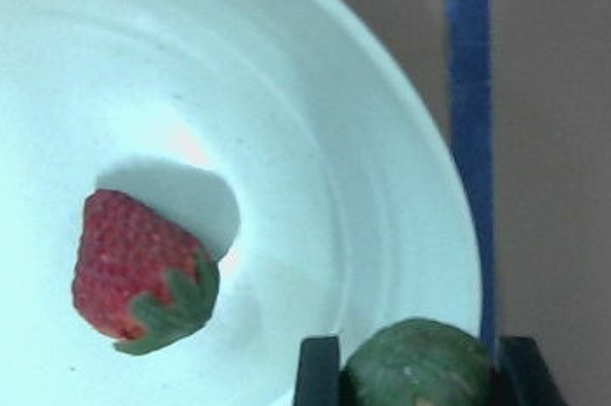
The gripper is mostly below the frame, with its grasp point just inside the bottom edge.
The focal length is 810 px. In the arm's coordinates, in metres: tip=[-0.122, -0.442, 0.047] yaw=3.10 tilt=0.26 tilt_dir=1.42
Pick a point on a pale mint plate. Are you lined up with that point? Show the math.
Pale mint plate: pixel (33, 26)
Where the gripper would land: (421, 386)
Error right in the image ~ -0.083 m
Error up in the image ~ 0.061 m
Image right, in the arm's axes = (cos(yaw), sin(yaw)) = (cos(3.10), sin(3.10)) = (-0.999, 0.042)
Image up, in the arm's axes = (-sin(yaw), cos(yaw)) = (-0.042, -0.999)
Move = error right * image right + error up * image up = -0.083 * (-0.999, 0.042) + 0.061 * (-0.042, -0.999) = (0.080, -0.064) m
Target = tip + move = (-0.122, -0.442) + (0.080, -0.064) = (-0.042, -0.506) m
Length of the move = sqrt(0.080**2 + (-0.064)**2) = 0.102 m
Lined up (within 0.02 m)? 0.102 >= 0.02, so no
